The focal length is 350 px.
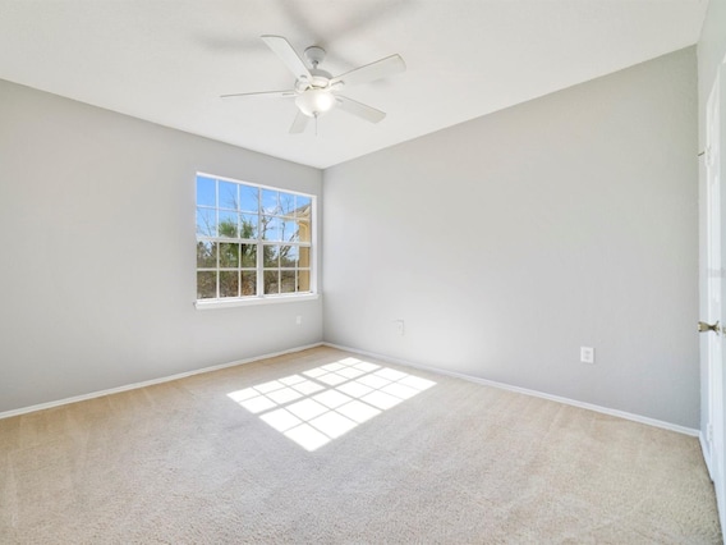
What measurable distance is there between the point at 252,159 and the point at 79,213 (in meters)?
1.87

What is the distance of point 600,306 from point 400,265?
190 cm

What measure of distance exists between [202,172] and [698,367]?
4447mm

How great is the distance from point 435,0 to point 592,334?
8.32 ft

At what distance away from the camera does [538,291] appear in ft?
9.95

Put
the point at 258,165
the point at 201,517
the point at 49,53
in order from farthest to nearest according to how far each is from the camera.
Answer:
the point at 258,165 → the point at 49,53 → the point at 201,517

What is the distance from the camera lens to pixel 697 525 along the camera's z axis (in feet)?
5.18

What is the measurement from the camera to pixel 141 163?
3.17m

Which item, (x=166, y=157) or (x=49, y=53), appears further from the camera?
(x=166, y=157)

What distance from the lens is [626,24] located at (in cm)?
213

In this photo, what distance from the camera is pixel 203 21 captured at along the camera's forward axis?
76.3 inches

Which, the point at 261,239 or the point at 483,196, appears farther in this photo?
the point at 261,239

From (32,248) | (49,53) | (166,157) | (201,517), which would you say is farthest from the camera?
(166,157)

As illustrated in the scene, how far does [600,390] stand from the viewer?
9.02 ft

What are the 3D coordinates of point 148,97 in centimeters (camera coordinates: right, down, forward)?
(-177, -144, 277)

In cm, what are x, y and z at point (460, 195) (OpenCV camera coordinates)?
(96, -76, 349)

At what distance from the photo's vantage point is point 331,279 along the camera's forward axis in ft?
15.7

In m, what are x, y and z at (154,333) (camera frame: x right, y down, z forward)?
(-2.04, 0.59, 3.27)

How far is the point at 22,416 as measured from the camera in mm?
2495

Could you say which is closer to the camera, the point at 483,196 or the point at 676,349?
the point at 676,349

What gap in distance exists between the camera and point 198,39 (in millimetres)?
2085

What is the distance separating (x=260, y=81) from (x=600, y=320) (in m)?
3.15

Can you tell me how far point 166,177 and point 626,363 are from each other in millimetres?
4257
